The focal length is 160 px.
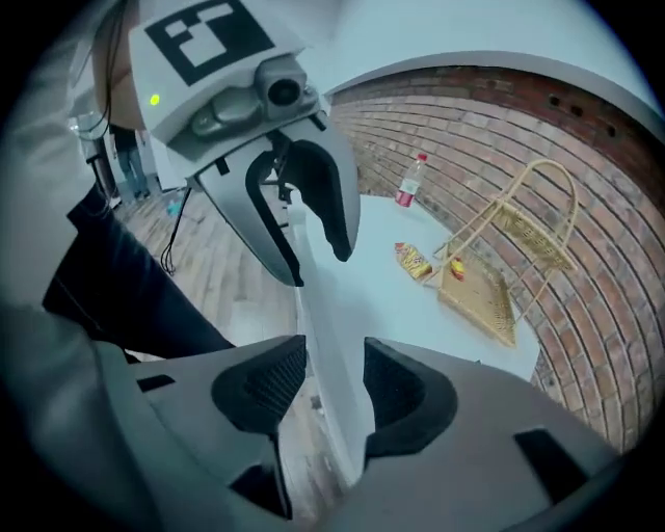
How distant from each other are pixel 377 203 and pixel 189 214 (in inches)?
84.44

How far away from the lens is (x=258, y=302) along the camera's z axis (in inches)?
37.77

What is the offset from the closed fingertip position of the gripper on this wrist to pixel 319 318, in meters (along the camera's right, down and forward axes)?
(-0.016, 0.032, 0.128)

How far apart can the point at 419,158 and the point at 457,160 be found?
22.8 centimetres

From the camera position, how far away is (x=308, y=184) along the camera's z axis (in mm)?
141

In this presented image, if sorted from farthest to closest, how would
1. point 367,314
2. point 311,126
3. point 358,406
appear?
point 367,314, point 358,406, point 311,126

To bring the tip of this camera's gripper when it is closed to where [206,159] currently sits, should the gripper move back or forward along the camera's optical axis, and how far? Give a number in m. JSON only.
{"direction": "back", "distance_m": 0.020}

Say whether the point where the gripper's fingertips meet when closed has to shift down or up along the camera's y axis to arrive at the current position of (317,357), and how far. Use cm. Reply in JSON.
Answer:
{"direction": "down", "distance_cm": 7.4}

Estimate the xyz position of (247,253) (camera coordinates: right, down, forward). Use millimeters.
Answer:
(-726, -87, 1229)

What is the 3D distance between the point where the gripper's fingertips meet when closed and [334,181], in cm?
12.1

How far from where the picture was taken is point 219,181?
94 millimetres

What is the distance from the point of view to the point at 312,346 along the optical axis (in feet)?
0.67

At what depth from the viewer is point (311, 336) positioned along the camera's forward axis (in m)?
0.21

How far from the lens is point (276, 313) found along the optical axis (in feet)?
3.10

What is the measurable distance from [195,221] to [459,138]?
2.26m

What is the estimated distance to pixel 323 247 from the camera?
0.35m

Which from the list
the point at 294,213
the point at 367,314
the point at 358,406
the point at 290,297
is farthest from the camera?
the point at 290,297

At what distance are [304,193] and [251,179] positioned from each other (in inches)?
2.21

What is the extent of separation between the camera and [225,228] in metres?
1.41

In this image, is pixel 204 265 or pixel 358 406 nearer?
pixel 358 406

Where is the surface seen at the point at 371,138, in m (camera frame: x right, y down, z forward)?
(0.274, -0.917, 0.967)

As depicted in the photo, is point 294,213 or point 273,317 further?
point 273,317

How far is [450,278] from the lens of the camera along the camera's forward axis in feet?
1.04

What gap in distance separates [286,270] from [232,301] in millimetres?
1051

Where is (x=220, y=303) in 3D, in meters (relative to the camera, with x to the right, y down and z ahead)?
(-0.743, 0.266, 0.889)

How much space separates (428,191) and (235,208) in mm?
803

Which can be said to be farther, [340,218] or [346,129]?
[346,129]
